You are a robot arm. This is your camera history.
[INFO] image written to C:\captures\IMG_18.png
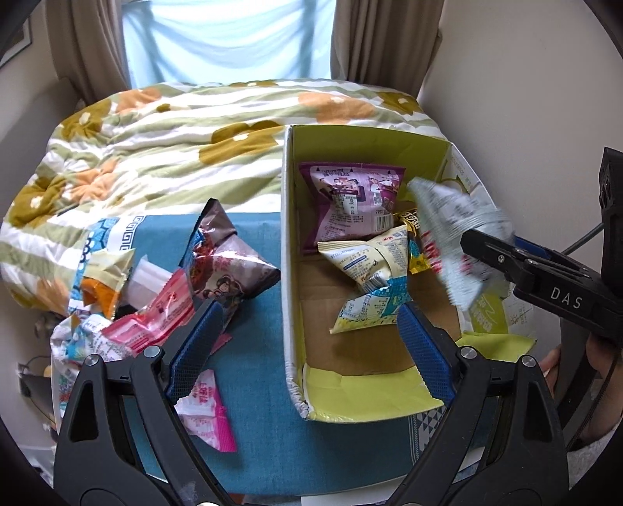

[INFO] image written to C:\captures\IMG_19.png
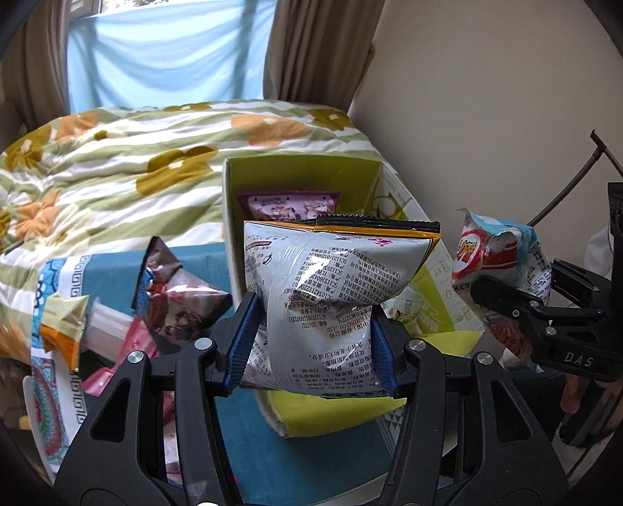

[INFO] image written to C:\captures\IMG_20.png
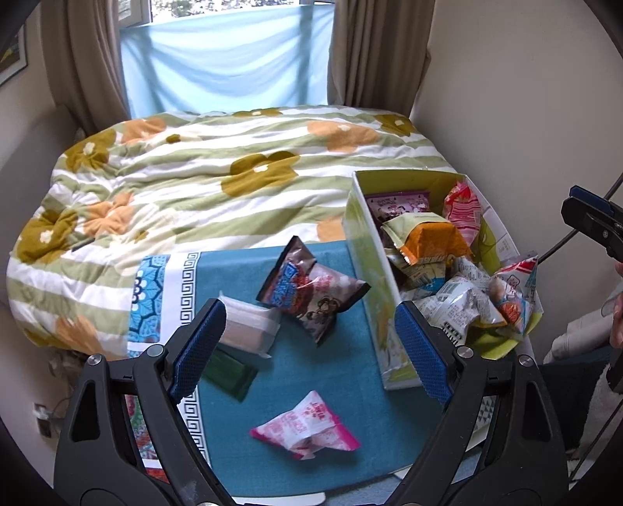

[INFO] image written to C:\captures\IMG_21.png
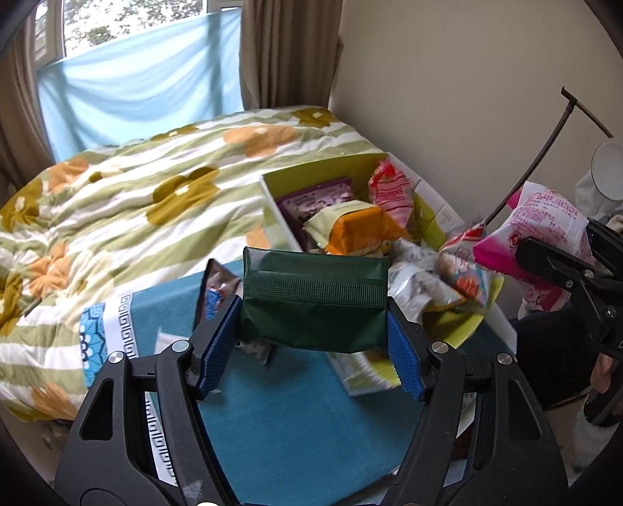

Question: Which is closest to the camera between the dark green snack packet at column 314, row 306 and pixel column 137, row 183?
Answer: dark green snack packet at column 314, row 306

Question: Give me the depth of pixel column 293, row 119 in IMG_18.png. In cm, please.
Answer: 73.8

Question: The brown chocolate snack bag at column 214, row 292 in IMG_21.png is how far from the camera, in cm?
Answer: 24.9

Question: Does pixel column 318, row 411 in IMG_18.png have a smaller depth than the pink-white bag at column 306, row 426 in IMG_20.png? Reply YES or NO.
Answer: YES

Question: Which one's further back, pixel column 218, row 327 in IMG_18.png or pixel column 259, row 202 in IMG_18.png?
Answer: pixel column 259, row 202 in IMG_18.png

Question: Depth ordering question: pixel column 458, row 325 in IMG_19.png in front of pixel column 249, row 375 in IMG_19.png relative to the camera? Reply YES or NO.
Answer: NO

